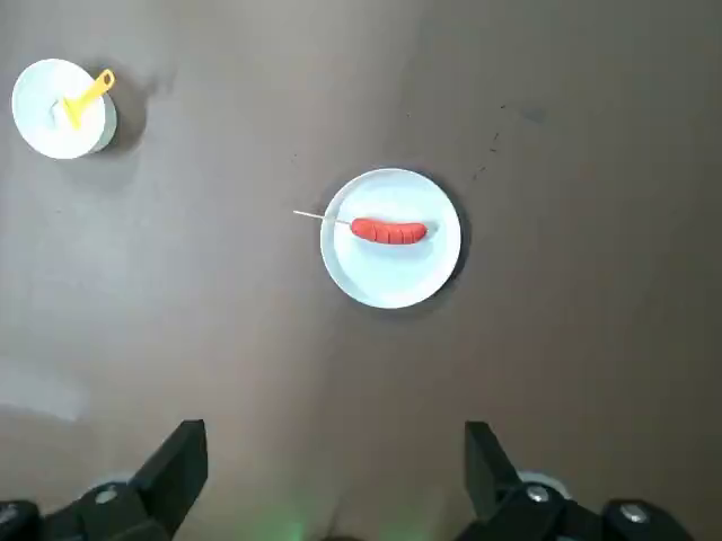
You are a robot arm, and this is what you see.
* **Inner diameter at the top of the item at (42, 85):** 10.8 cm
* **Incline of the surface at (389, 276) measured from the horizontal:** 1 deg
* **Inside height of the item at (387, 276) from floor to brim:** 1.3 cm
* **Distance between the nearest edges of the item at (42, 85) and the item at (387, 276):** 29.3 cm
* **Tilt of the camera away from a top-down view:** 9 deg
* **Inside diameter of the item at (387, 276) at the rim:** 17.2 cm
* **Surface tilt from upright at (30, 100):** 25 deg
